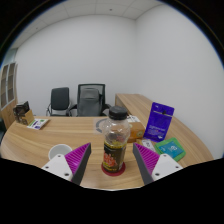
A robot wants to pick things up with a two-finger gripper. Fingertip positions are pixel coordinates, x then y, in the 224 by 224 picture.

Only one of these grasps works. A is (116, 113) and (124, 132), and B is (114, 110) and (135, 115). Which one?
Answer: A

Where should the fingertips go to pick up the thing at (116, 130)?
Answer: [[101, 119], [132, 126]]

